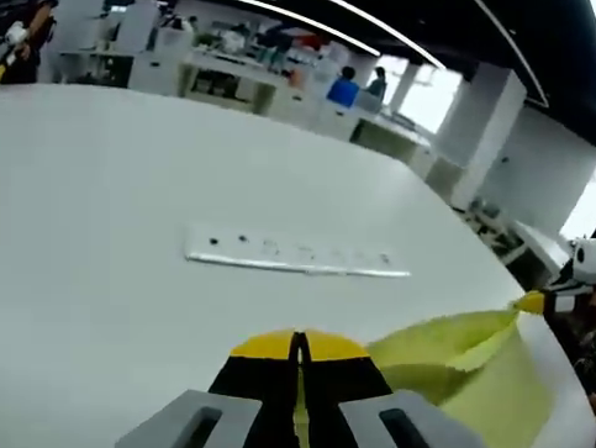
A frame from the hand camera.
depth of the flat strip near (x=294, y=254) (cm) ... 29
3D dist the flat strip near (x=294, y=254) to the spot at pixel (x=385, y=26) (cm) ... 503
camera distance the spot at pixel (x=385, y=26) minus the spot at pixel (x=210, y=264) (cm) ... 327
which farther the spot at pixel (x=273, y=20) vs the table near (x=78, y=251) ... spot at pixel (x=273, y=20)
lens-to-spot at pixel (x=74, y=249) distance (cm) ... 17
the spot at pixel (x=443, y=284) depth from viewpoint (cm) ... 35
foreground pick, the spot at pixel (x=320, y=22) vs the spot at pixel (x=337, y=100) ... spot at pixel (x=337, y=100)
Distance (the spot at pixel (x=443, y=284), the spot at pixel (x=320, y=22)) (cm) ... 611
